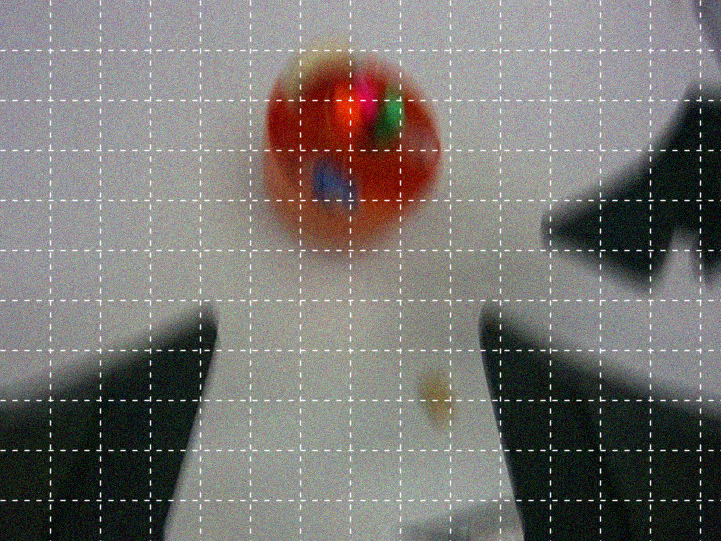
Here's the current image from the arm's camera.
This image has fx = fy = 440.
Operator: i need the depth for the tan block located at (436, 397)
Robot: 38.8 cm
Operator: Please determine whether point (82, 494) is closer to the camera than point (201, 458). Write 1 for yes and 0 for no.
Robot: 1
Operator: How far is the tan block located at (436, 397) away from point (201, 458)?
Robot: 19.9 cm
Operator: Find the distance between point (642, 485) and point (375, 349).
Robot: 33.8 cm
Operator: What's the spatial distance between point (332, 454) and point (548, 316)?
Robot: 26.3 cm
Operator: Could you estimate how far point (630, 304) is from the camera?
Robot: 49.6 cm
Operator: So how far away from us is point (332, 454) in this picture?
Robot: 35.9 cm
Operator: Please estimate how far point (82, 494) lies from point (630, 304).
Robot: 54.5 cm
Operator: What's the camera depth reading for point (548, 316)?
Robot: 46.1 cm
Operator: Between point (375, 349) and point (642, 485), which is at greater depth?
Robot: Point (375, 349)
